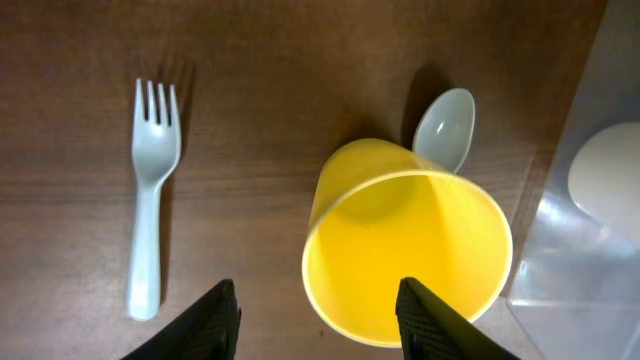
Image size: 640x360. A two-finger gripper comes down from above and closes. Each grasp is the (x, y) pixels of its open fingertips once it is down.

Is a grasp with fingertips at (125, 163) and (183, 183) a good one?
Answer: Yes

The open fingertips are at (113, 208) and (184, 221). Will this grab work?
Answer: Yes

